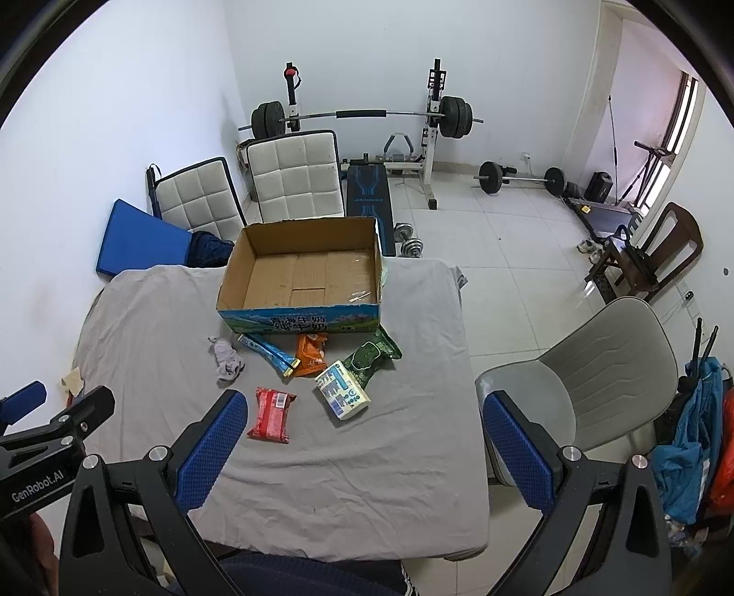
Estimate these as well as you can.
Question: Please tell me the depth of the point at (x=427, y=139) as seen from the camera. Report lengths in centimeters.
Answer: The camera is 179 centimeters from the point at (x=427, y=139).

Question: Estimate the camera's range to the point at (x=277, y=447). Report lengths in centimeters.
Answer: Maybe 57 centimeters.

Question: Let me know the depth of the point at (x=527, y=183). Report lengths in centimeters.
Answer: The depth is 229 centimeters.

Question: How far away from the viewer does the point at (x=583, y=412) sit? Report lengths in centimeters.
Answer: 88 centimeters or so.

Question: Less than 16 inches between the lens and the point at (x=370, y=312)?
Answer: no

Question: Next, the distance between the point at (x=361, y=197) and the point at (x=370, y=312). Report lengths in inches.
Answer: Roughly 56 inches in a straight line.

